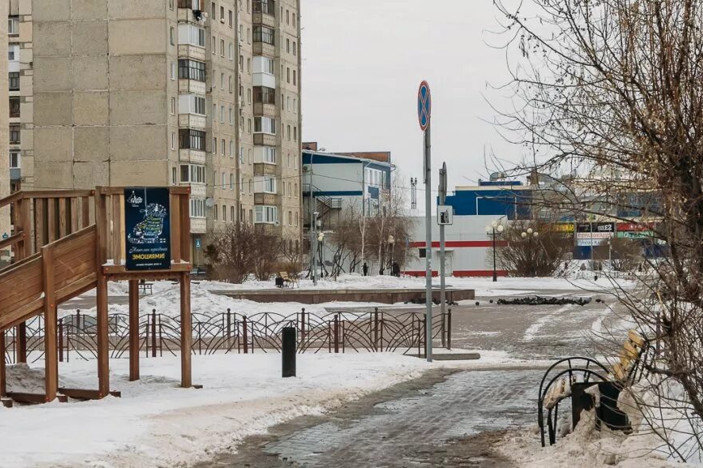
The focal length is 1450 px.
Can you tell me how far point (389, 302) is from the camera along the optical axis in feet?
160

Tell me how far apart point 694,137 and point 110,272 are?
8.91 m

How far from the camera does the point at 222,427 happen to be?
14.7m

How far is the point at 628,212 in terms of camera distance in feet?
34.9

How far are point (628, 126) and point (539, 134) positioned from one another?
969 mm

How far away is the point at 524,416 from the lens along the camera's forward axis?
1652 cm

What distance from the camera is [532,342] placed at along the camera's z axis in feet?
102

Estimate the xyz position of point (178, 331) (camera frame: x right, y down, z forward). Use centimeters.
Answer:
(-374, 210, 3121)

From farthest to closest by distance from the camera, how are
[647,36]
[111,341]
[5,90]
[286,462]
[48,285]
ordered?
[5,90], [111,341], [48,285], [286,462], [647,36]

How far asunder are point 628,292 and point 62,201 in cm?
892

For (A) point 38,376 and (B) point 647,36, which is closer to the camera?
(B) point 647,36

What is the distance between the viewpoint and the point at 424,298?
5059 cm

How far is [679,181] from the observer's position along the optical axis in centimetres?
1000

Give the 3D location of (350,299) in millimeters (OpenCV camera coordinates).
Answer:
(-40, 2207, 48678)

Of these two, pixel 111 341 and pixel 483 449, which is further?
pixel 111 341

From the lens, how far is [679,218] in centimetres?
1020

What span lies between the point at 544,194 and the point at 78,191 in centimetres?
858

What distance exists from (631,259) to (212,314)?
24.3m

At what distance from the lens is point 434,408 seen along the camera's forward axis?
17.4 m

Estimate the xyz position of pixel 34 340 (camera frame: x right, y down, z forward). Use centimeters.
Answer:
(-590, 199, 2694)

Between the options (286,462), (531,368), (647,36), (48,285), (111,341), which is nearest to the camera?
(647,36)

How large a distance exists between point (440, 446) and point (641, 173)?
466cm

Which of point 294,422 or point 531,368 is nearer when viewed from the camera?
point 294,422
